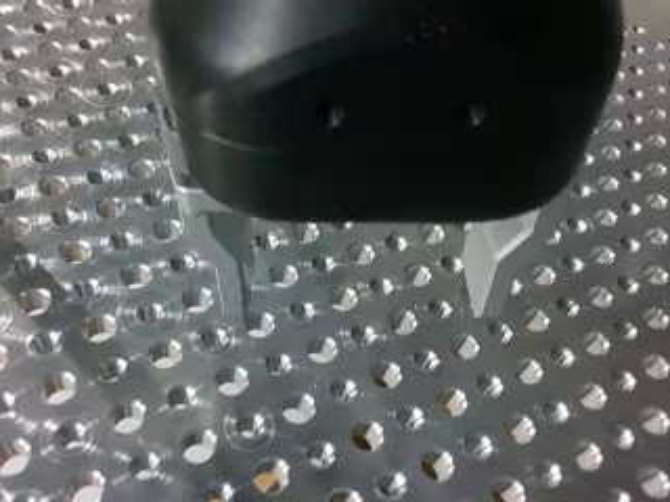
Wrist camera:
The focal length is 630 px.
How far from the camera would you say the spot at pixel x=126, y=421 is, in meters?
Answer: Around 0.162 meters.
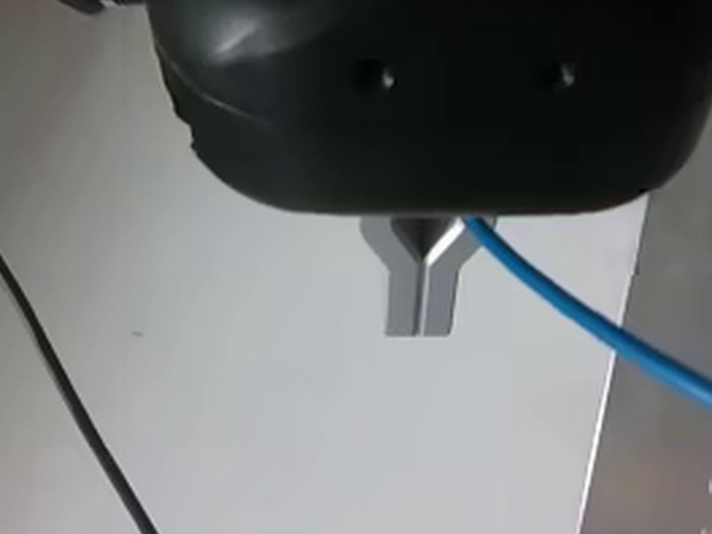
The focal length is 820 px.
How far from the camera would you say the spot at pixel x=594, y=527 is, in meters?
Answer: Around 0.339 meters.
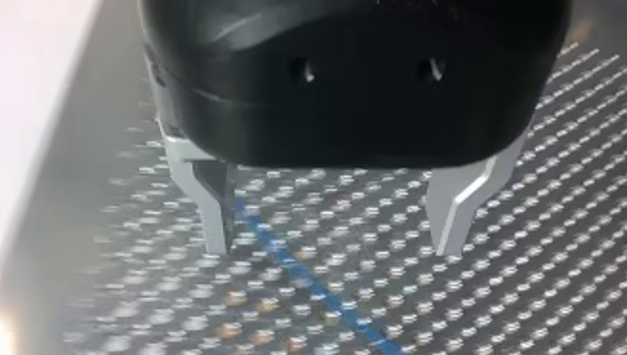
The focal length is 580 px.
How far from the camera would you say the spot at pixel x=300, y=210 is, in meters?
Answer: Around 0.385 meters.
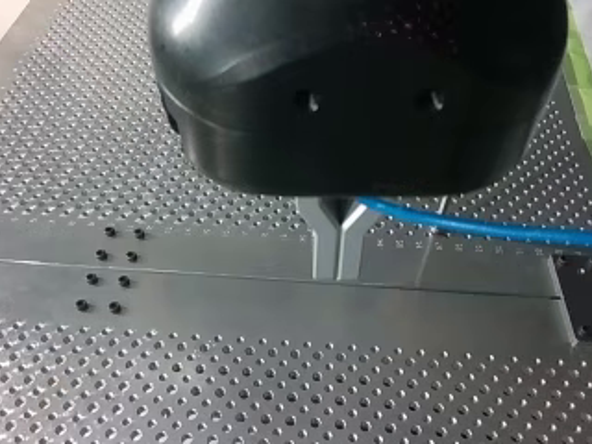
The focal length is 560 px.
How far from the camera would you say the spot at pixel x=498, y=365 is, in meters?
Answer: Around 0.486 meters.
